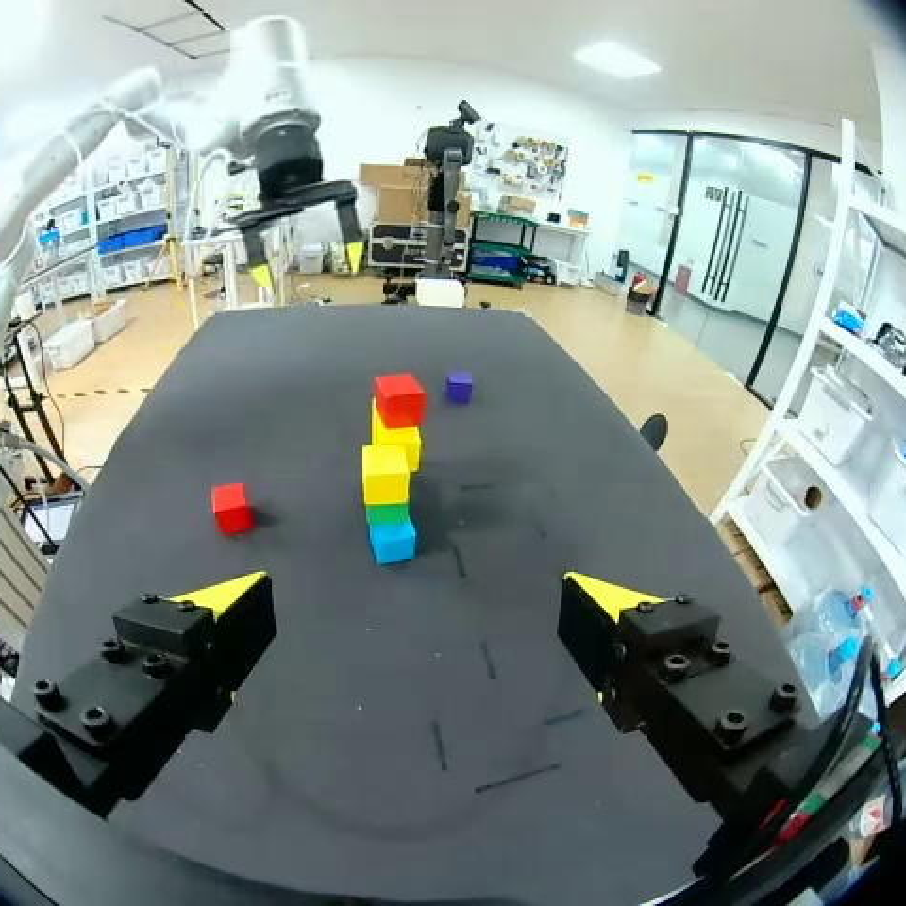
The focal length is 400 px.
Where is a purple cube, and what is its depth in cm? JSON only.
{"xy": [459, 391], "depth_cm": 50.1}
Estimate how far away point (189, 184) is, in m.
3.004
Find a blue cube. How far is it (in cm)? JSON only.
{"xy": [391, 538], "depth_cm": 29.2}
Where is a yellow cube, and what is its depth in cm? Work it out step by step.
Location: (384, 463)
Edge pixels: (385, 446), (385, 503)
Size in the image = 503 - 446 = 57 px
Physical size ≈ 4.0 cm
Depth = focal length * physical size / size in the image = 400 * 4.0 / 57 = 28.1 cm
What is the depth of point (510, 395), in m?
0.540
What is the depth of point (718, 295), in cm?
303.5
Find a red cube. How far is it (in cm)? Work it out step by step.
Location: (401, 395)
Edge pixels: (400, 374), (400, 427)
Size in the image = 427 - 374 = 53 px
Physical size ≈ 4.0 cm
Depth = focal length * physical size / size in the image = 400 * 4.0 / 53 = 30.2 cm
